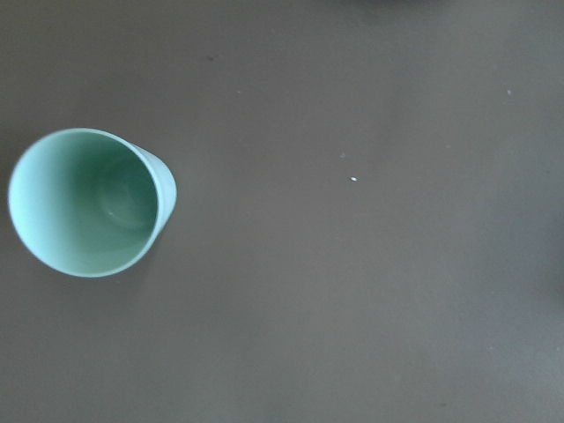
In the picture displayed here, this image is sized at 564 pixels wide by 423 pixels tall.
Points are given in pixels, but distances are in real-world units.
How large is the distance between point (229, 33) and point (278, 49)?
0.04 meters

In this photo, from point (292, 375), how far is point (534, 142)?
0.25m

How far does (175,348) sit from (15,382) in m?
0.12

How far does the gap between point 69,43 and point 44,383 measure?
24.8 centimetres

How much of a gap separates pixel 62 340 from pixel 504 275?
0.33 metres

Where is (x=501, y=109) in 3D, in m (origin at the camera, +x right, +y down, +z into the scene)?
(0.155, -0.071, 0.289)

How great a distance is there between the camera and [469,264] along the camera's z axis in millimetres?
304

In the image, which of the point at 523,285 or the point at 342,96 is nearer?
the point at 342,96

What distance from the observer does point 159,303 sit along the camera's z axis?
0.984ft

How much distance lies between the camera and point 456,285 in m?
0.31

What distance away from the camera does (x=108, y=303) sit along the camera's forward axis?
29.9cm

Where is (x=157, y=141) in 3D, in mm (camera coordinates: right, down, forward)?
(-88, -48, 284)

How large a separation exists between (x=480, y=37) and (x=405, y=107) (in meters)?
0.07

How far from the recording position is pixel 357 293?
30.4cm

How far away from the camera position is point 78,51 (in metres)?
0.27

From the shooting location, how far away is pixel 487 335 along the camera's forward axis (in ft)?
1.02

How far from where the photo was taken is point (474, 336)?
31.2cm

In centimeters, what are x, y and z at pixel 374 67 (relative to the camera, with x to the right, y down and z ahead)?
(6.4, -9.9, 28.2)

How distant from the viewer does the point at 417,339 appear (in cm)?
31.1

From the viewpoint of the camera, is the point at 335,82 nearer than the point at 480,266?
Yes
